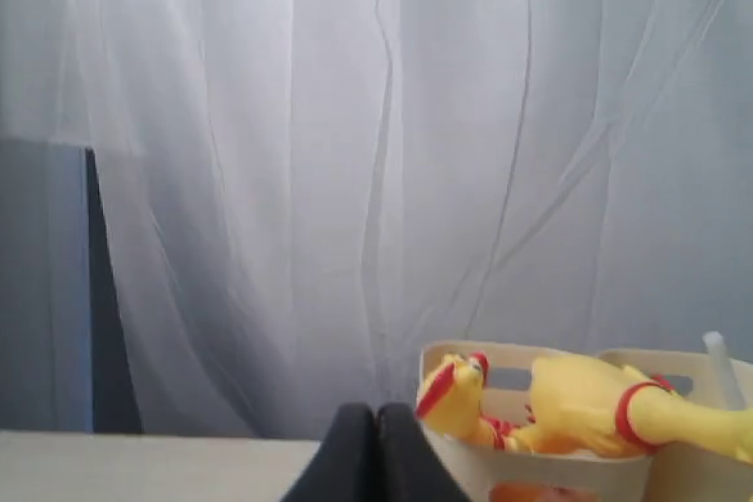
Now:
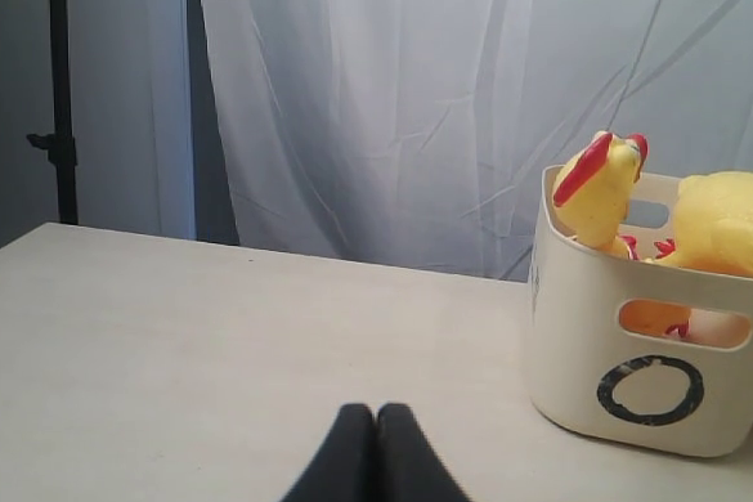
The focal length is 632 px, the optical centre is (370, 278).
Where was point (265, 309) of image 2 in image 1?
out of view
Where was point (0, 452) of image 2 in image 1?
out of view
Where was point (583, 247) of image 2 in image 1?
[452, 439]
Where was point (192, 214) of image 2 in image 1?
[89, 393]
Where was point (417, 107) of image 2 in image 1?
[310, 285]
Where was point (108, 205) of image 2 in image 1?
[0, 390]
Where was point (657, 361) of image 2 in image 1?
out of view
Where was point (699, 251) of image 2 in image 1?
[552, 428]
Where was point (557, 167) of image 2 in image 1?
[434, 345]
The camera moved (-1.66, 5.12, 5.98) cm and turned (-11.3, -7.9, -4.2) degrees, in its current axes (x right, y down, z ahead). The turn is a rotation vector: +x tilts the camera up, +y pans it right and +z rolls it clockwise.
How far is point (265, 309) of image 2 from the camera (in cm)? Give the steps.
In image 1: out of view, so can't triangulate
Estimated depth ≈ 59.0 cm
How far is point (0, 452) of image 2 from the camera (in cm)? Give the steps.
In image 1: out of view, so can't triangulate
Estimated depth ≈ 39.6 cm
